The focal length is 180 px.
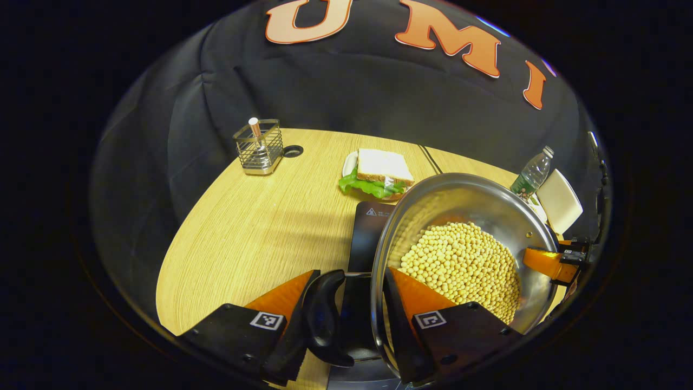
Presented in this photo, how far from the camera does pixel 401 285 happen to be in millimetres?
104

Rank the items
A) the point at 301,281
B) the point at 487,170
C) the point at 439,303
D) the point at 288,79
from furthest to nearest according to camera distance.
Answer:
the point at 487,170 > the point at 288,79 > the point at 301,281 > the point at 439,303

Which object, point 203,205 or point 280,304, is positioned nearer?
point 280,304

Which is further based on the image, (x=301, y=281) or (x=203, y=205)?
(x=203, y=205)

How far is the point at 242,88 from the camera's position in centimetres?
39.6

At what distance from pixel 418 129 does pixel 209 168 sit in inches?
32.61

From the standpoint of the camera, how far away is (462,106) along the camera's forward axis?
35.8 centimetres

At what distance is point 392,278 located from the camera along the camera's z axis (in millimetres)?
114

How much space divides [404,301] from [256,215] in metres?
0.307

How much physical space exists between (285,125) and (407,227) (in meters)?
0.560

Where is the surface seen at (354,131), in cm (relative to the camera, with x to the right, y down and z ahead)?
(3.0, -23.9, 52.9)

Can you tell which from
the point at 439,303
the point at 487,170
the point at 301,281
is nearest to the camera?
the point at 439,303

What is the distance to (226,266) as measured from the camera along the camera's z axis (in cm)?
22.2

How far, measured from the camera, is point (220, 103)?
42.8 cm

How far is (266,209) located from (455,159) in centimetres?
59.4

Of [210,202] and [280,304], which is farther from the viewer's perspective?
[210,202]

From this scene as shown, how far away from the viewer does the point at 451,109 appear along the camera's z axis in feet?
1.245

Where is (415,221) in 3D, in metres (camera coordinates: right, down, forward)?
(0.075, 0.031, 0.174)

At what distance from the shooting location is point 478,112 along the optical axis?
35.1 cm

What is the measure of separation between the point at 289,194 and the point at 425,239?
0.278 metres

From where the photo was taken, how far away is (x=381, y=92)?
1.298 feet

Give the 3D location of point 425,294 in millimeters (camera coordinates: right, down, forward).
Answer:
(53, 74, 88)

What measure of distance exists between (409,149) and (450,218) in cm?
37.0
